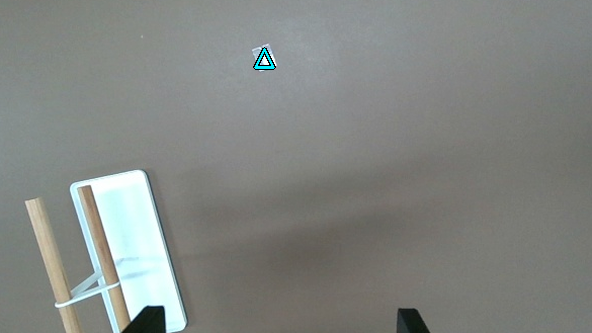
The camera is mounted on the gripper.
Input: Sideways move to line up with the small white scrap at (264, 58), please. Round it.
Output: Left 2 inches
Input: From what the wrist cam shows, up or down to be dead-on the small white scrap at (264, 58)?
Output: Up
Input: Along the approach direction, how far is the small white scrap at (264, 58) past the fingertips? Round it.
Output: Around 14 inches
